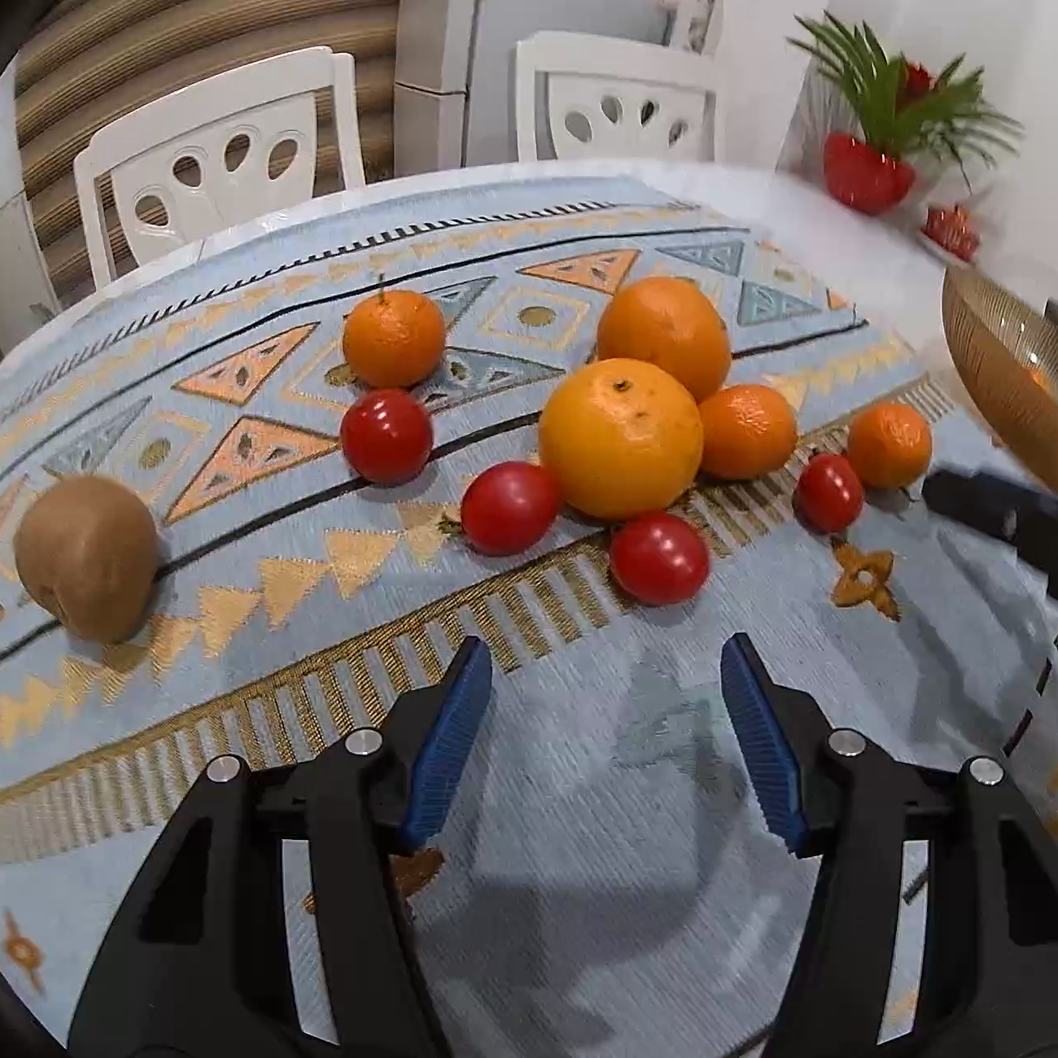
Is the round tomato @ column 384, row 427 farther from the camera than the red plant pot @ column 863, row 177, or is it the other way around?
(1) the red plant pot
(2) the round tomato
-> (1) the red plant pot
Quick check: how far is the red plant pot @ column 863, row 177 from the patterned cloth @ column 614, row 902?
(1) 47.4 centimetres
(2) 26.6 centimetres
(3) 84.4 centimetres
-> (3) 84.4 centimetres
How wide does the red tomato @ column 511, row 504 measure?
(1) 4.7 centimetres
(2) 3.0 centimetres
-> (2) 3.0 centimetres
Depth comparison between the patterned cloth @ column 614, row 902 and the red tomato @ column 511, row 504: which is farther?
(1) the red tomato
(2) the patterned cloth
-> (1) the red tomato
